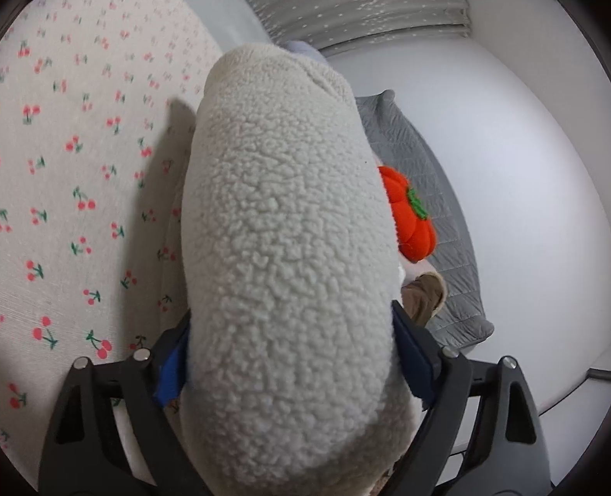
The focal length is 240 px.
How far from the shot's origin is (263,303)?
0.075 m

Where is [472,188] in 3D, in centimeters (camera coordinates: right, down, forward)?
(103.7, -36.3, 118.3)

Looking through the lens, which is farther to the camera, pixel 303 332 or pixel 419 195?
pixel 419 195

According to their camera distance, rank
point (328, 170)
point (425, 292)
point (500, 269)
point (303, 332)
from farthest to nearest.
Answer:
point (500, 269)
point (425, 292)
point (328, 170)
point (303, 332)

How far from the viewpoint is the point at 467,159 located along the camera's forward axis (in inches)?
48.39

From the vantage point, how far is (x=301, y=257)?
3.15 inches

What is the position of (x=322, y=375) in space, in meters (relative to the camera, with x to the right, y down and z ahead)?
(0.006, 0.041, 0.069)

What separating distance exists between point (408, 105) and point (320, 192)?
1.899m

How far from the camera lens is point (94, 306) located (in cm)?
7.9

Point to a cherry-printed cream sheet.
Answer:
[72, 171]

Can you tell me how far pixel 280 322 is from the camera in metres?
0.073

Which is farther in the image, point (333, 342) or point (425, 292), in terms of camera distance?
point (425, 292)

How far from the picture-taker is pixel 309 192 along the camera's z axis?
3.53 inches

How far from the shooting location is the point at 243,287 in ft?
0.252

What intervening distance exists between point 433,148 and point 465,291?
94.3 cm

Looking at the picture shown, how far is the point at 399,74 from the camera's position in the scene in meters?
1.560

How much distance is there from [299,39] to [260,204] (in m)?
2.453

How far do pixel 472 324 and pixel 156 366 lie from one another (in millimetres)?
1241
